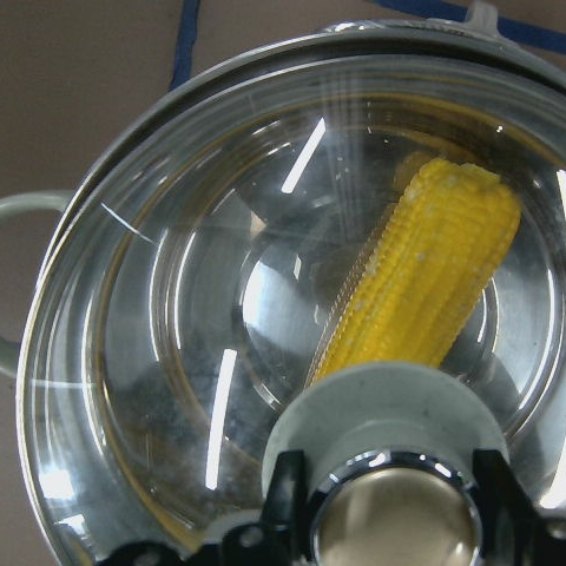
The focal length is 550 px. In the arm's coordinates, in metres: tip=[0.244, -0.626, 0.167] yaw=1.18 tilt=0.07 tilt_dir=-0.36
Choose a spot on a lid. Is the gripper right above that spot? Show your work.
Lid: at (210, 238)
Where the gripper would land: (389, 484)
Gap right in the picture ≈ -0.071 m
Gap up in the picture ≈ 0.065 m
Picture right, in the arm's axes = (cos(yaw), sin(yaw)) = (cos(1.18), sin(1.18)) = (0.381, 0.925)
Picture up, in the arm's axes = (-sin(yaw), cos(yaw)) = (-0.925, 0.381)
Move = gap right × picture right + gap up × picture up = -0.071 × (0.381, 0.925) + 0.065 × (-0.925, 0.381) = (-0.087, -0.041) m
New position = tip + move = (0.244, -0.626) + (-0.087, -0.041) = (0.157, -0.667) m
Length of the move = √((-0.087)² + (-0.041)²) = 0.096 m
Lined up (within 0.02 m)? 0.096 ≥ 0.02, so no
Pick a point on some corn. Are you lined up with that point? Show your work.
Corn: at (452, 226)
Where the gripper would land: (389, 484)
Gap right in the picture ≈ 0.029 m
Gap up in the picture ≈ 0.070 m
Picture right, in the arm's axes = (cos(yaw), sin(yaw)) = (cos(1.18), sin(1.18)) = (0.381, 0.925)
Picture up, in the arm's axes = (-sin(yaw), cos(yaw)) = (-0.925, 0.381)
Move = gap right × picture right + gap up × picture up = 0.029 × (0.381, 0.925) + 0.070 × (-0.925, 0.381) = (-0.054, 0.053) m
New position = tip + move = (0.244, -0.626) + (-0.054, 0.053) = (0.190, -0.573) m
Length of the move = √((-0.054)² + 0.053²) = 0.076 m
Lined up (within 0.02 m)? 0.076 ≥ 0.02, so no
